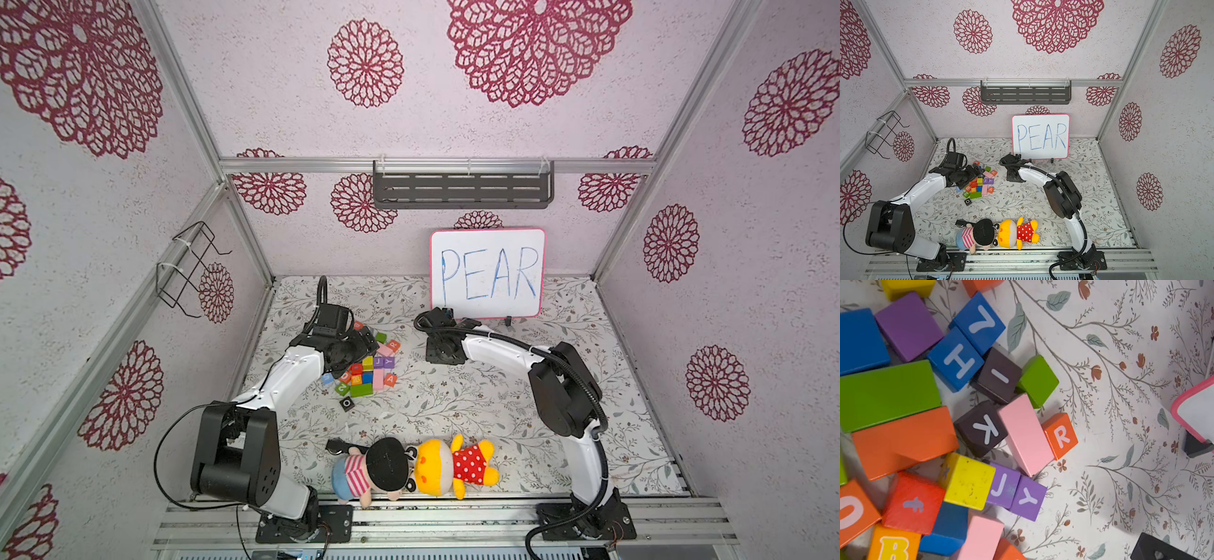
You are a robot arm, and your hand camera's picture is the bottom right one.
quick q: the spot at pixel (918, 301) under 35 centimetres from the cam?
Yep.

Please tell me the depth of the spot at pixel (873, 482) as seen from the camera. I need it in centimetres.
Close to 15.1 centimetres.

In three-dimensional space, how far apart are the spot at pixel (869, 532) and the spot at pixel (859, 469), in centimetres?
Somewhere around 4.0 centimetres.

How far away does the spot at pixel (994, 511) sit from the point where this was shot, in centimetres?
19.9 centimetres.

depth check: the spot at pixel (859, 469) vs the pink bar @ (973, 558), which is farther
The pink bar @ (973, 558), it's more distant.

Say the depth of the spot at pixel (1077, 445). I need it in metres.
I'd estimate 0.249 metres.

